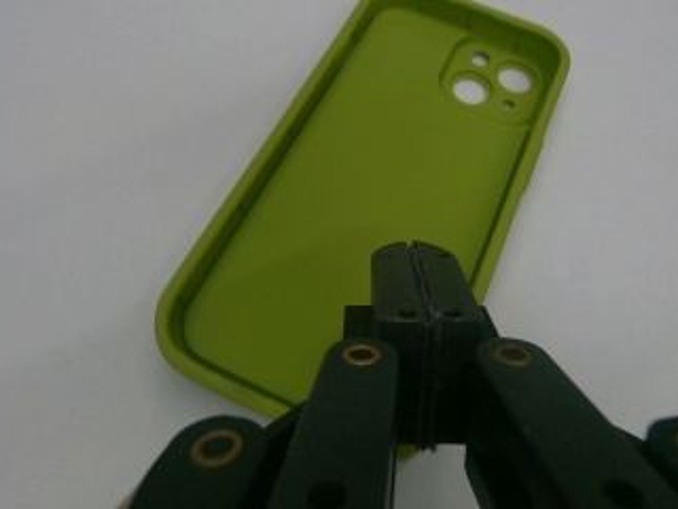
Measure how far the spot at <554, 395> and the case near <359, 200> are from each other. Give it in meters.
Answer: around 0.093 m
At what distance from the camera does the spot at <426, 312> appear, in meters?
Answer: around 0.076 m
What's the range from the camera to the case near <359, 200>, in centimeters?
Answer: around 14.3 cm
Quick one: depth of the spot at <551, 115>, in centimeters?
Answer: around 15.1 cm
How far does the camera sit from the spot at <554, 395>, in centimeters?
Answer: around 6.0 cm
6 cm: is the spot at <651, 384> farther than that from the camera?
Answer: yep
